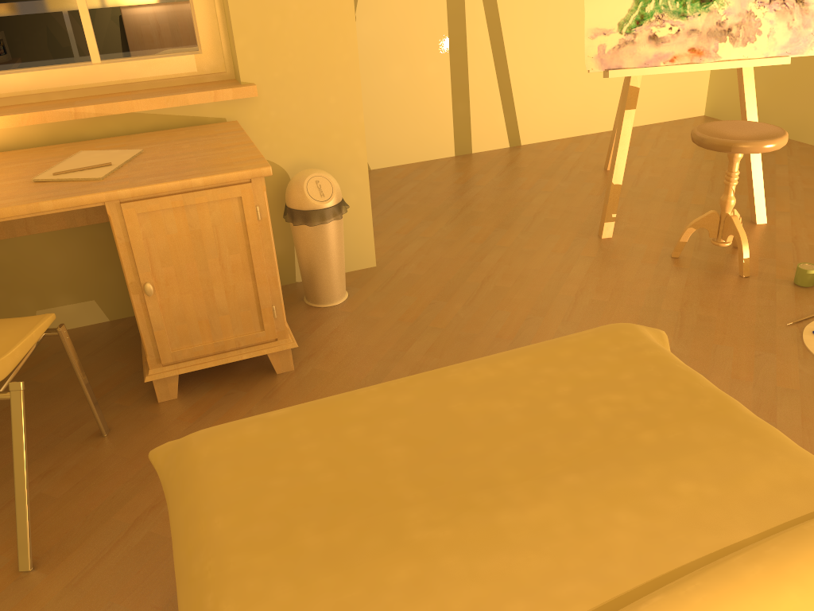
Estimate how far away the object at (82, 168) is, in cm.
211.1
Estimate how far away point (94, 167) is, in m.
2.172
